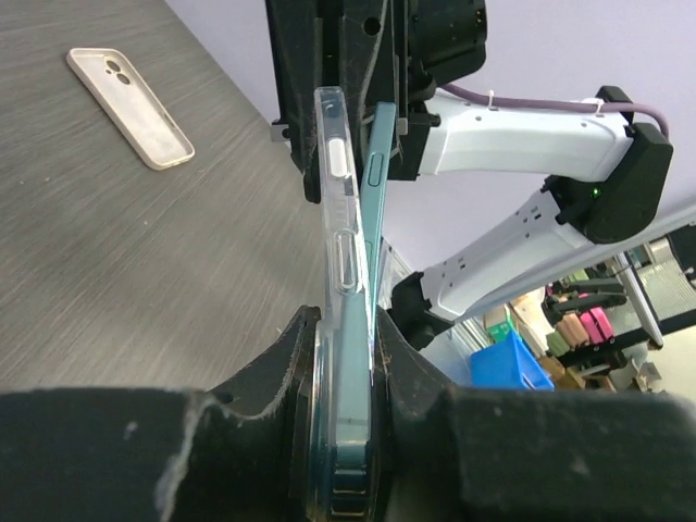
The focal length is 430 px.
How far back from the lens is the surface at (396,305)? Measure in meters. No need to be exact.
0.59 meters or so.
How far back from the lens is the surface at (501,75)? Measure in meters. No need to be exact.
0.68 meters or so.
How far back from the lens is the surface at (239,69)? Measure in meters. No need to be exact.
0.71 meters or so.
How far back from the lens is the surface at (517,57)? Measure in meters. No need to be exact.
0.66 meters or so.
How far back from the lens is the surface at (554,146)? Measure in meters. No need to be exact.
0.35 meters or so.
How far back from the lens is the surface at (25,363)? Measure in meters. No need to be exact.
0.30 meters or so.
